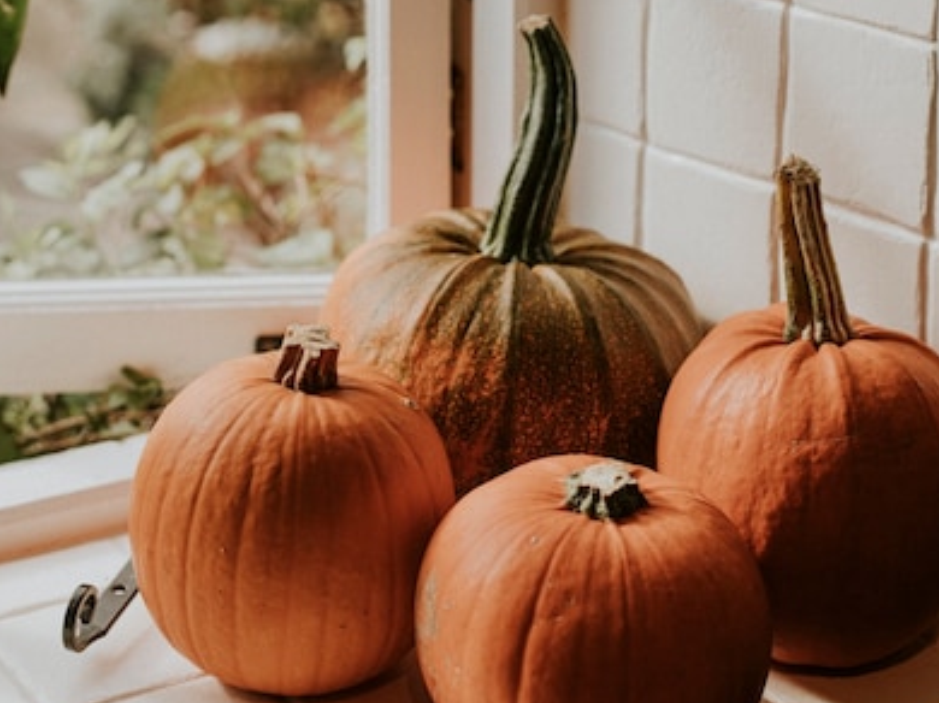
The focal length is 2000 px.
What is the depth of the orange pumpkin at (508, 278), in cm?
117.2
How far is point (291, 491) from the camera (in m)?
1.054
